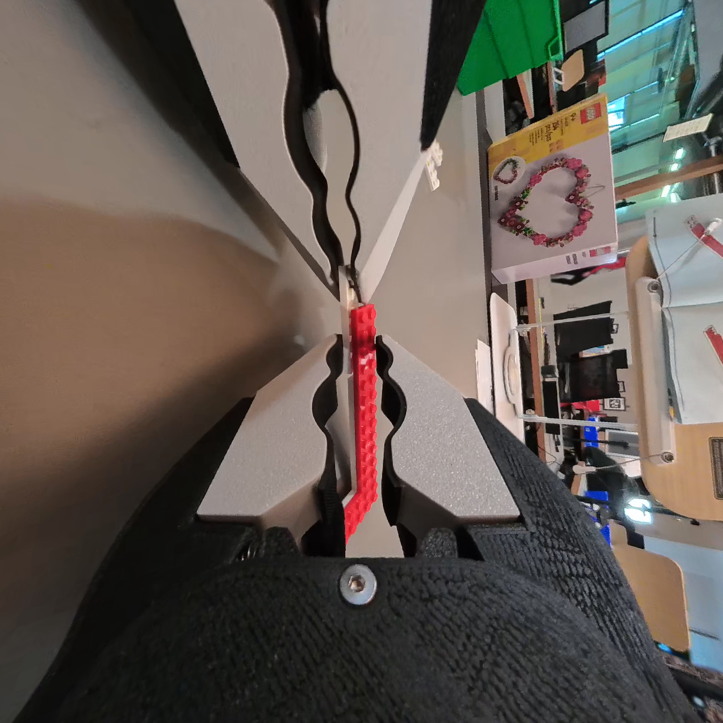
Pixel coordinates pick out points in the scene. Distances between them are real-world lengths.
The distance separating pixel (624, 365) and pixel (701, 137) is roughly 3.945 m.
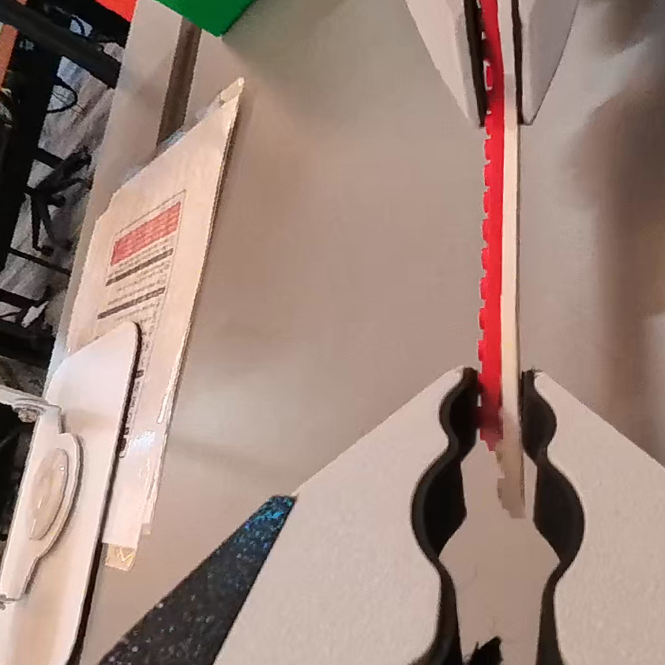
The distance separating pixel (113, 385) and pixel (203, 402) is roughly 0.124 m.
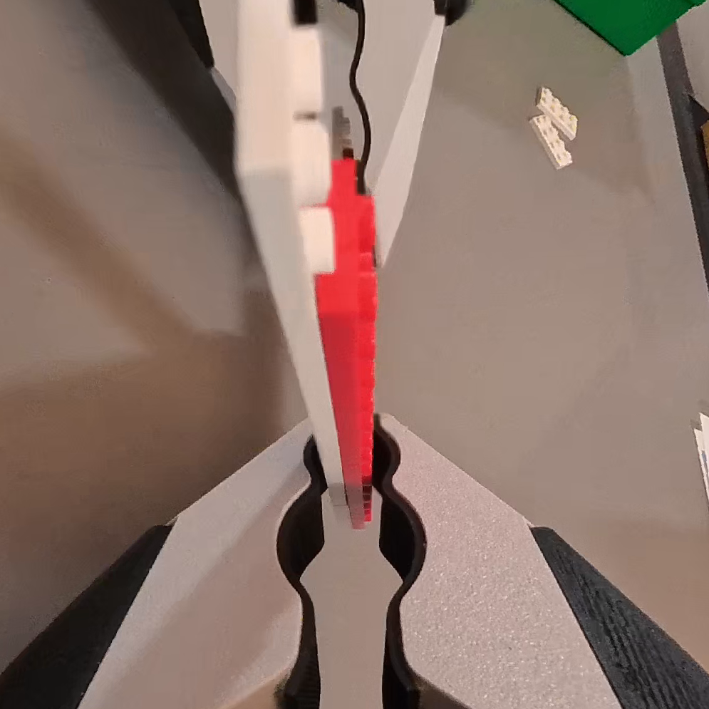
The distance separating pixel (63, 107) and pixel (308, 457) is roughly 0.150 m.
